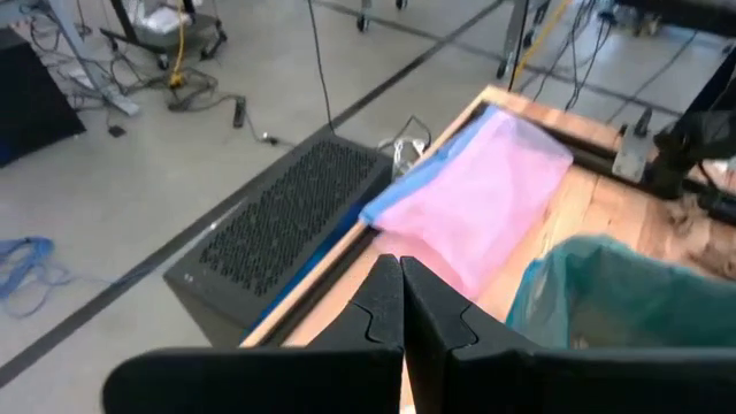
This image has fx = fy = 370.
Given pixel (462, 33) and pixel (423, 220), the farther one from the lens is pixel (462, 33).
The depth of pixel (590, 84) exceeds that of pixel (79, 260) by 3.6 ft.
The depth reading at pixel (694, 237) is 2.1 ft.
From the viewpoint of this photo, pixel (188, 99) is 7.5 ft away.
